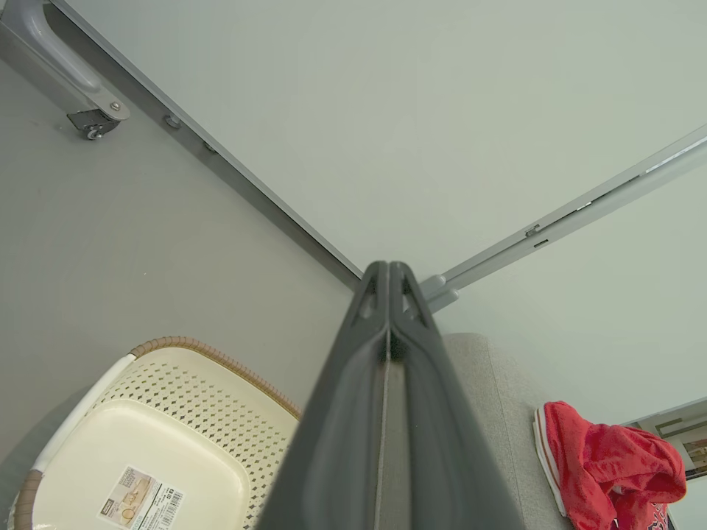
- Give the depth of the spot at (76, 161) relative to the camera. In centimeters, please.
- Approximately 59.4cm.
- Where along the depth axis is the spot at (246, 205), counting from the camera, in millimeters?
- Close to 853mm.
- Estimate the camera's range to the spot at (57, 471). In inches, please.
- Around 15.6in.
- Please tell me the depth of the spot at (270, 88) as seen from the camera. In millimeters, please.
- About 675mm from the camera.
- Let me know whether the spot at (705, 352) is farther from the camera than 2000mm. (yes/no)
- No
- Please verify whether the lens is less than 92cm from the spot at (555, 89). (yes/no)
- Yes
